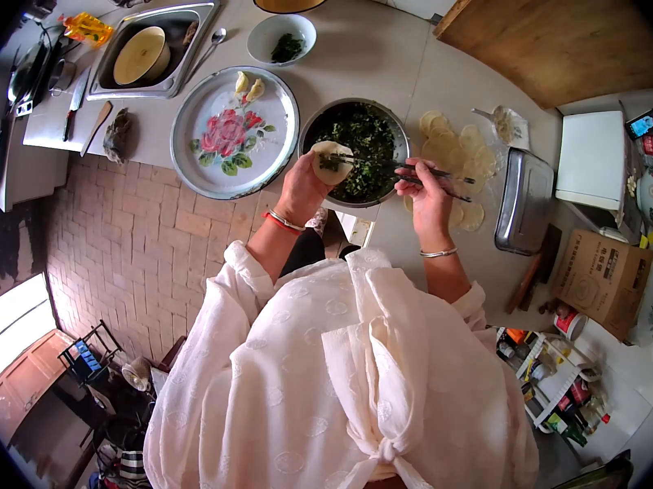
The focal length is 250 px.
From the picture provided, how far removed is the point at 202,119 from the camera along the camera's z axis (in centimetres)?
50.0

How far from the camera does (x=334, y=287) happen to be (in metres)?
0.259

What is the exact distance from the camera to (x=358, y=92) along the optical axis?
49.5 centimetres

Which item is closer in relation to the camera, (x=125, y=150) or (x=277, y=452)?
(x=277, y=452)

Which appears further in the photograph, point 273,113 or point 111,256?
point 111,256

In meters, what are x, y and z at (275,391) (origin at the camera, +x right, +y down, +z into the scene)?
(-0.039, 0.112, 0.165)

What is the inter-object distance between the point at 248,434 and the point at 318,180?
1.290ft

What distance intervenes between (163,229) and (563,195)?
1902mm

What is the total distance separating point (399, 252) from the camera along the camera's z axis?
576 mm

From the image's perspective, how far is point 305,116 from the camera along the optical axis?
0.485 meters

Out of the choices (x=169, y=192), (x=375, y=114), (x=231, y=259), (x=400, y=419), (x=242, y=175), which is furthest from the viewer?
(x=169, y=192)

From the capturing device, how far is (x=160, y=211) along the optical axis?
1279mm

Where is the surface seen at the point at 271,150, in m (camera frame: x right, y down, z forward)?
(-0.123, -0.209, 0.521)

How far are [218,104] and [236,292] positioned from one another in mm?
442

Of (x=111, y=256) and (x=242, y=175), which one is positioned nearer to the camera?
(x=242, y=175)

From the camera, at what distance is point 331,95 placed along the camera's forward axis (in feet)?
1.613

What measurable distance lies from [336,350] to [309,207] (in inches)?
10.31

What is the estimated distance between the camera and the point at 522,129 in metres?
0.489

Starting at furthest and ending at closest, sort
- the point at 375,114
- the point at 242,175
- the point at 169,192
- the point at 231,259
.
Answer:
the point at 169,192 > the point at 242,175 > the point at 375,114 > the point at 231,259

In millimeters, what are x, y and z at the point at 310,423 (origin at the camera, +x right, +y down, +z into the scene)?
(-13, 131, 150)

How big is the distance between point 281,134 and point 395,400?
53.2 cm

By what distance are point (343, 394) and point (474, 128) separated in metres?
0.645

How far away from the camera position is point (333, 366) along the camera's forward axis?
18.5cm
